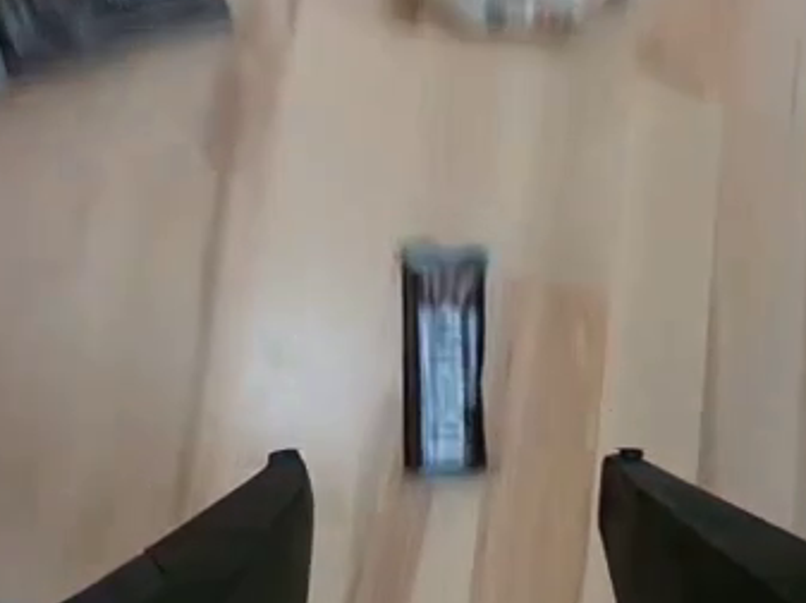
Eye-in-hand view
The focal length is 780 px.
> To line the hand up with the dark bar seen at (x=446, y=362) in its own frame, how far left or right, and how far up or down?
8 mm right / 38 mm down
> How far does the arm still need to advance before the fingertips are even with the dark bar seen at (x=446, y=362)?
150 mm
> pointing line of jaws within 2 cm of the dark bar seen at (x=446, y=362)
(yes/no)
No
